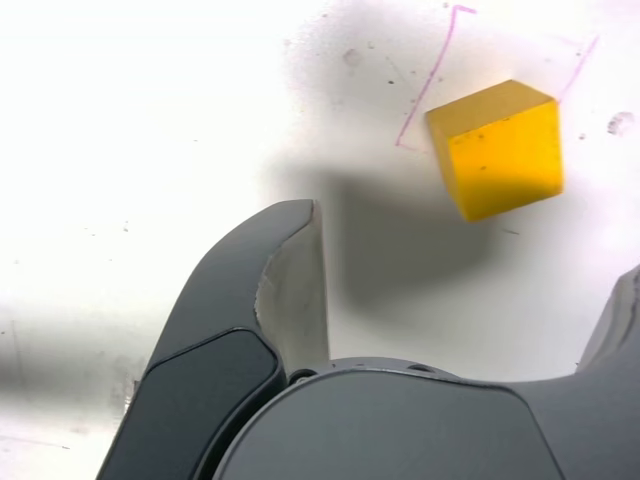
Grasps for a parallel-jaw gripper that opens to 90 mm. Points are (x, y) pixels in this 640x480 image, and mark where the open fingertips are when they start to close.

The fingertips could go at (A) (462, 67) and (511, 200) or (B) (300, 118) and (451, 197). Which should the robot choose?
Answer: A

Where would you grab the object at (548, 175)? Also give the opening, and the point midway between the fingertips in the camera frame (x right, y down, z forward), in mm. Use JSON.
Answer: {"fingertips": [[388, 179], [583, 101]], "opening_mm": 90, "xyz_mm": [76, -45, 179]}

